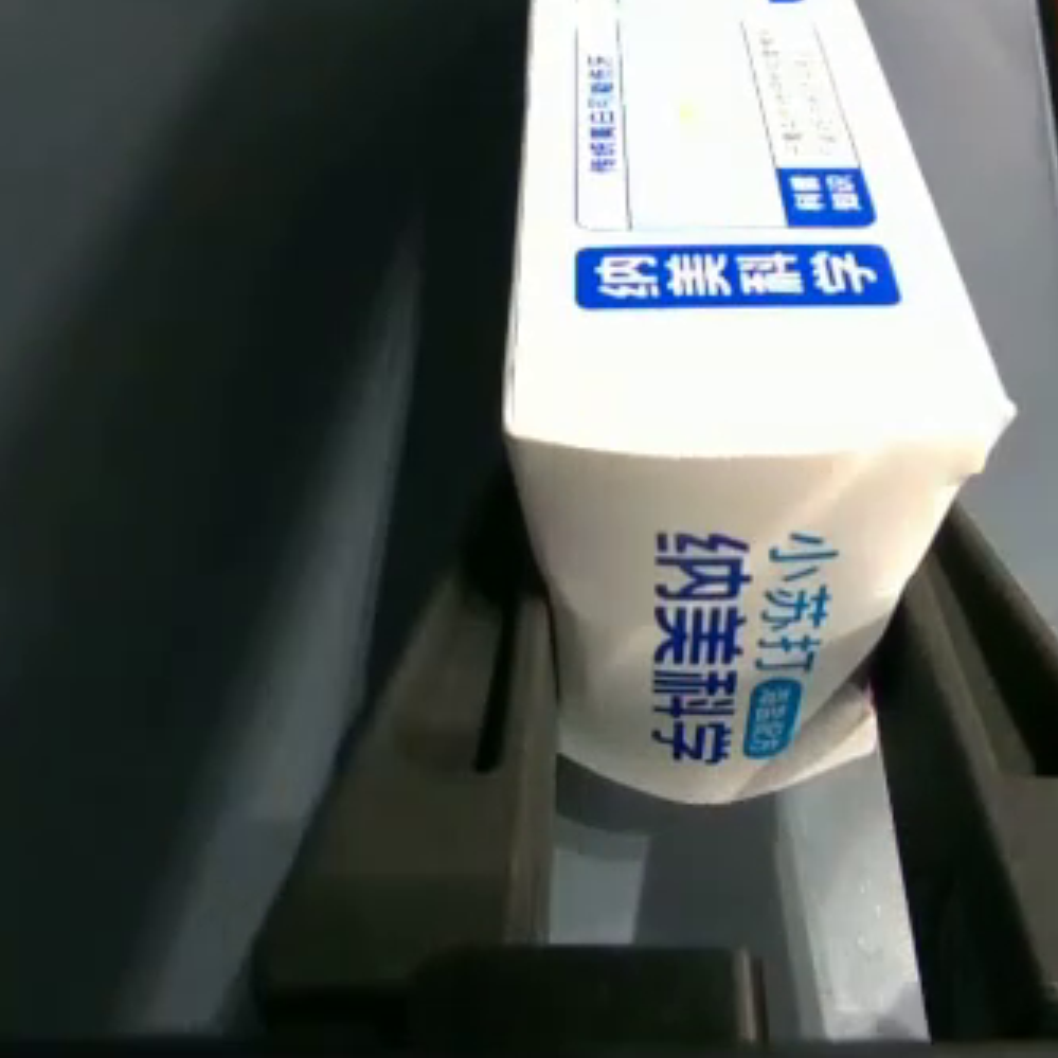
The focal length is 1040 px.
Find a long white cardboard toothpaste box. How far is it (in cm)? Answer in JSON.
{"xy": [760, 408], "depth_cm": 8.1}
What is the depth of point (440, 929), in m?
0.067
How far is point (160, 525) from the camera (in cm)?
17.4
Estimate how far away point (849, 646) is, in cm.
9.8
